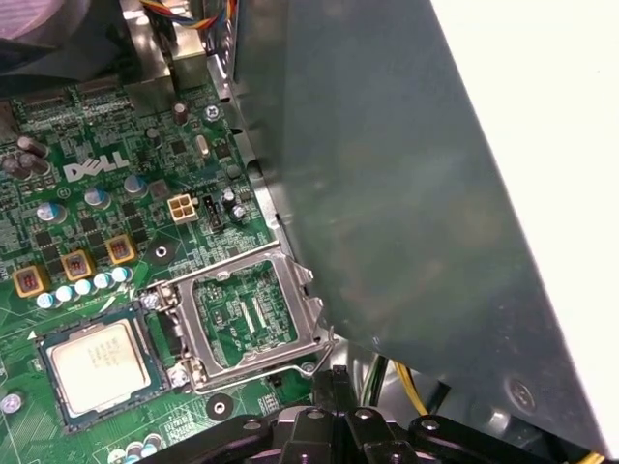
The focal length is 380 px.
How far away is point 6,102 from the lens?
0.158 m

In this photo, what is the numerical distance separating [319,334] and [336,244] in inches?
1.97

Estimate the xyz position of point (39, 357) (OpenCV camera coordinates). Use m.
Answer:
(-0.111, 0.049, 0.155)

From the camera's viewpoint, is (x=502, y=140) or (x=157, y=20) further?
(x=157, y=20)

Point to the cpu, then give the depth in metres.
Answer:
(95, 362), 0.156 metres

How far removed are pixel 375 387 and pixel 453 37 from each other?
0.526ft

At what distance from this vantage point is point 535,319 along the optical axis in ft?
0.179

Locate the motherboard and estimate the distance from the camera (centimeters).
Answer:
[116,193], 17.2 centimeters

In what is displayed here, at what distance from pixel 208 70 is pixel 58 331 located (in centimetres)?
13.6

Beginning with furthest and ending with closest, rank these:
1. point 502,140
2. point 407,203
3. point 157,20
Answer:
point 157,20, point 407,203, point 502,140

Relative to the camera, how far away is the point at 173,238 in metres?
0.175

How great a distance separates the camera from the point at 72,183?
0.168 metres

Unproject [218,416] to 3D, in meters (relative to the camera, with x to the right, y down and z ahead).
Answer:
(-0.041, 0.081, 0.171)

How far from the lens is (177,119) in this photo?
176mm

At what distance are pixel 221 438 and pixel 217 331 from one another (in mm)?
85

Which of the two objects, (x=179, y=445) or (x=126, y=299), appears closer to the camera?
(x=179, y=445)

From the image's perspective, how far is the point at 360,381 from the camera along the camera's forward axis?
19.6cm

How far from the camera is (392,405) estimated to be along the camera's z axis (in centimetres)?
20.0

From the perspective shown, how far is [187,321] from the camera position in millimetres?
166
